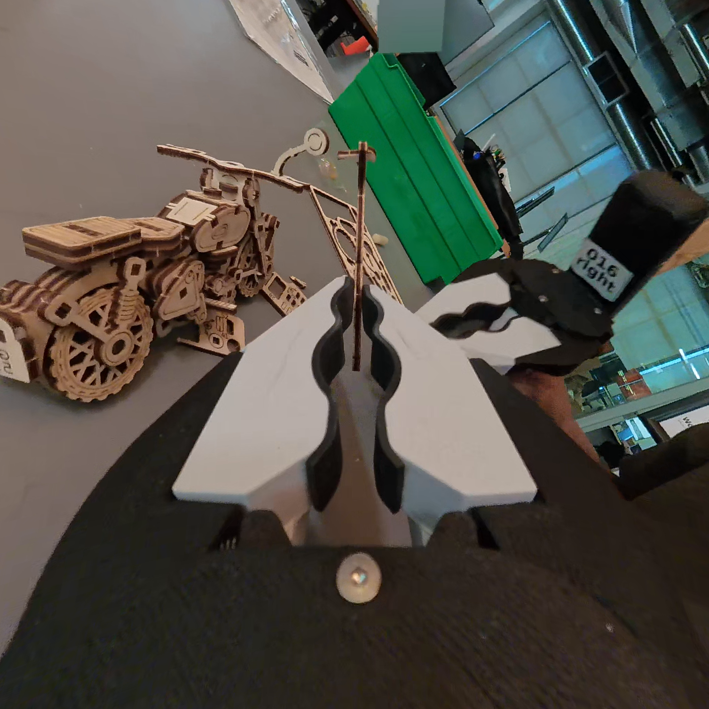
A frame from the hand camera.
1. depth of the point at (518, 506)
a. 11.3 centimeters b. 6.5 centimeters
b
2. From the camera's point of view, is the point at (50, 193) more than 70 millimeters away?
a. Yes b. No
a
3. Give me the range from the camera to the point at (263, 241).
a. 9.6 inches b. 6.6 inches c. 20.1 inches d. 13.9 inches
b
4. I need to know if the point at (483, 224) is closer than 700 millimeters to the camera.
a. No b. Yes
b
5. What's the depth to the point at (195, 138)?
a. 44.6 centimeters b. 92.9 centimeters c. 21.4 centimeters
c
